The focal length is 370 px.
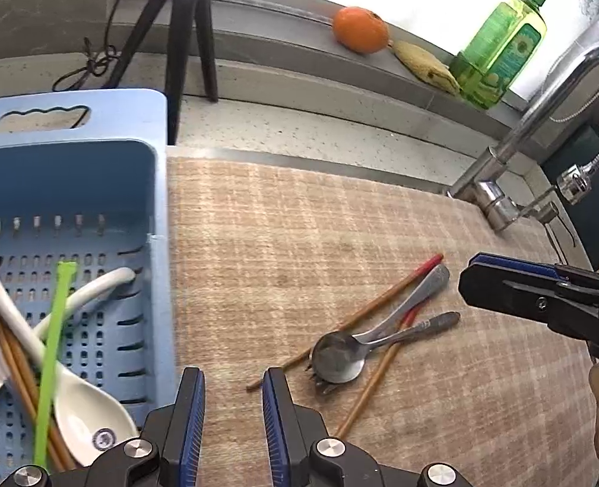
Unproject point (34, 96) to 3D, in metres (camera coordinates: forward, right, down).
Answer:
(0.203, -0.189, -0.118)

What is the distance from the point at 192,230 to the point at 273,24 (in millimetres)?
307

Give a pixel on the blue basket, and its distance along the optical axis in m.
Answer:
(19,175), 0.190 m

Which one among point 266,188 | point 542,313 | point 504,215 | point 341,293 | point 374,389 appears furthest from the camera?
point 504,215

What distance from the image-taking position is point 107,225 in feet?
0.797

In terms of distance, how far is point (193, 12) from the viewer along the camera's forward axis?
0.847ft

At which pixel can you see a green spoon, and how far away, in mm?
(50,354), 161 mm

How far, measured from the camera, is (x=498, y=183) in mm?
584

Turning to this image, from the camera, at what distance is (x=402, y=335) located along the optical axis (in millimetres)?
257

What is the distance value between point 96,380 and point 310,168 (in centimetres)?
28.9

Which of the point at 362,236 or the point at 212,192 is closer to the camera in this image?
the point at 212,192

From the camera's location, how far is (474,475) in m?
0.225

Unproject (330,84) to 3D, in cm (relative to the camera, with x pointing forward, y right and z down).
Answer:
(42.5, 4.4, -19.8)

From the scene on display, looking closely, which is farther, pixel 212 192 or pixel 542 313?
pixel 212 192

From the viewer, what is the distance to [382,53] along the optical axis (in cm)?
46.8

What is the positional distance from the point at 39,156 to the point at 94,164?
39 mm

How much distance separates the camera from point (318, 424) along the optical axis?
8.9 cm

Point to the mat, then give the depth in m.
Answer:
(358, 258), 0.287 m

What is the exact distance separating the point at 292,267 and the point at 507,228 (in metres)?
0.326

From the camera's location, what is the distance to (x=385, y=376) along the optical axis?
24.1cm
